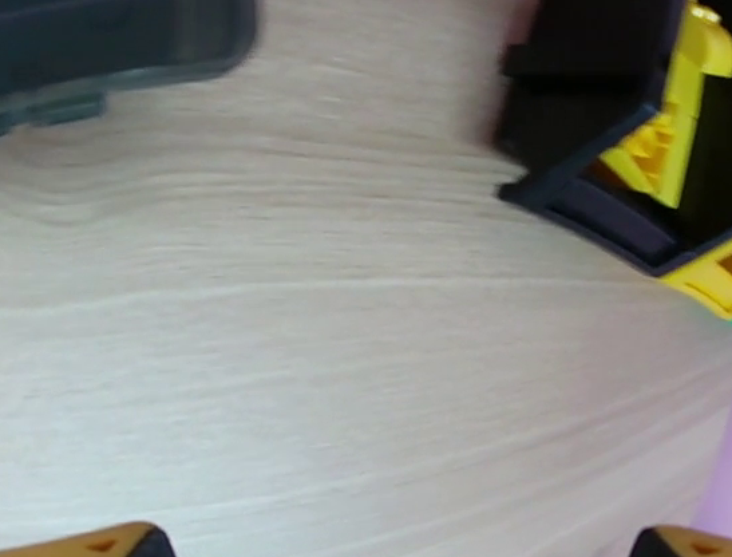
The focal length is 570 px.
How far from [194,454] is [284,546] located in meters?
0.064

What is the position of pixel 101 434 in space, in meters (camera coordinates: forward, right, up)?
(0.168, -0.090, -0.052)

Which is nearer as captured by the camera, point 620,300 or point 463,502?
point 463,502

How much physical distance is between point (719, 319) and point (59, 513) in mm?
445

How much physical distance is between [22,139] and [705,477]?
0.599 m

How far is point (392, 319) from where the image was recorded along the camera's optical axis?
0.217 metres

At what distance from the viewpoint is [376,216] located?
20.2 centimetres

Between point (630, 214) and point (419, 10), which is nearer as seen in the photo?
point (419, 10)

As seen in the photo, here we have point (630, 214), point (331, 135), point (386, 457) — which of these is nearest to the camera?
point (331, 135)

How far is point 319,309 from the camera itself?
0.655 ft

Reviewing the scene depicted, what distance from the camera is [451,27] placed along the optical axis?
19.8 centimetres

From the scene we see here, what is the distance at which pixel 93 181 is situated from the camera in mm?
151

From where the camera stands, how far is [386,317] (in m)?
0.215

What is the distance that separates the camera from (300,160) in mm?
182

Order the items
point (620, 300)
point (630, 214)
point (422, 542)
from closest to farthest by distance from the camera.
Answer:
point (630, 214)
point (422, 542)
point (620, 300)

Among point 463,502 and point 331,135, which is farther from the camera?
point 463,502

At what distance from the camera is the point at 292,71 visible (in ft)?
0.568

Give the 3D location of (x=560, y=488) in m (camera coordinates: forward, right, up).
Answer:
(0.309, 0.116, -0.127)

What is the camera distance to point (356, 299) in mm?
206

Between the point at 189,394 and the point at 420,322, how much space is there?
95mm

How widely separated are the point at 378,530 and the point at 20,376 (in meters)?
0.170

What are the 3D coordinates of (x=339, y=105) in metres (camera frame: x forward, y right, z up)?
(0.184, -0.009, 0.058)

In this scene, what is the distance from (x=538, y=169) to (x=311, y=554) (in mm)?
184
